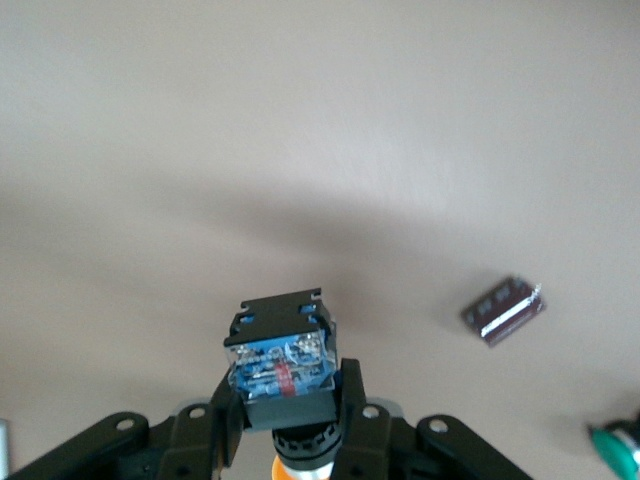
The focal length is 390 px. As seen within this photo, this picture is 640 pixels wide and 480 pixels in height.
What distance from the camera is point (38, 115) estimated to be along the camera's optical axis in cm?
31.8

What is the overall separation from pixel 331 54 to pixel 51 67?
22.8 cm

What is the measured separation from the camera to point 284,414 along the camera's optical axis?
0.447ft

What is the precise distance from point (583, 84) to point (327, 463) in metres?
0.306

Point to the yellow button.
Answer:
[288,470]

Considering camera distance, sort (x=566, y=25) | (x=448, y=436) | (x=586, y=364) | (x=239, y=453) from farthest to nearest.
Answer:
(x=239, y=453)
(x=586, y=364)
(x=566, y=25)
(x=448, y=436)

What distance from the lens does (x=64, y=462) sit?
9.5 centimetres

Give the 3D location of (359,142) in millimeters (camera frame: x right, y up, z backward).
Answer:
(29, 77, -299)

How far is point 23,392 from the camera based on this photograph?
0.351 m

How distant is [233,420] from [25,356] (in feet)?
1.071

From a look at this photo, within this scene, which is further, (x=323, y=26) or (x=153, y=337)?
(x=153, y=337)

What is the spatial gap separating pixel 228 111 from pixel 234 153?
0.108 feet

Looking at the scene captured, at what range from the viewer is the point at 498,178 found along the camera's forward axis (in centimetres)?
29.3

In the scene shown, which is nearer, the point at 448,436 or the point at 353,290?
the point at 448,436

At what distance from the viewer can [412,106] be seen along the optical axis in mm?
292

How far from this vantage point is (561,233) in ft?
0.965

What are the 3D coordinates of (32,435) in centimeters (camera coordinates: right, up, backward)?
(-26.9, -18.0, -35.6)

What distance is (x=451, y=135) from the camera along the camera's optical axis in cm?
29.2
